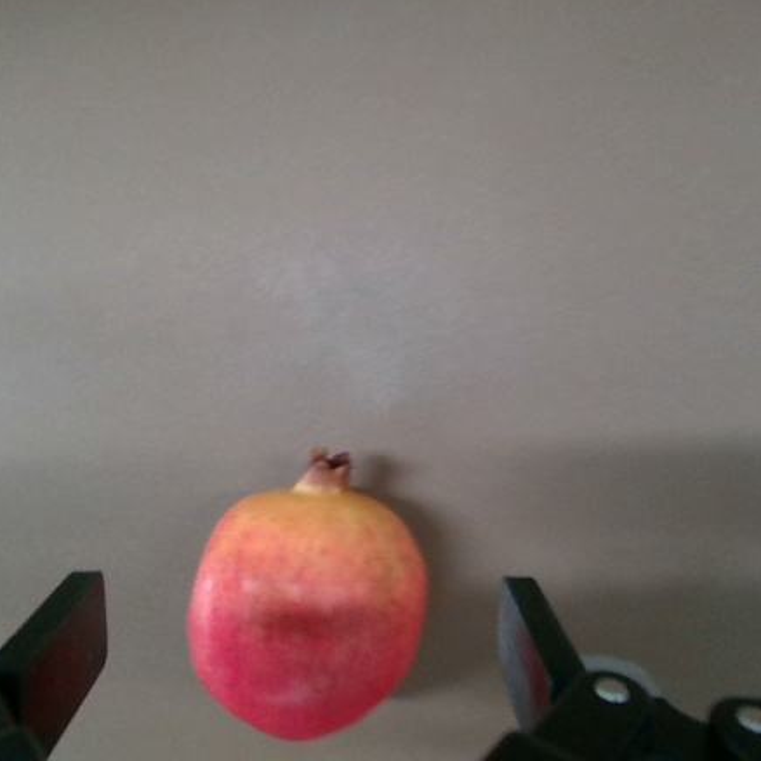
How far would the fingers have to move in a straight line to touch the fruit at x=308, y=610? 29 mm.
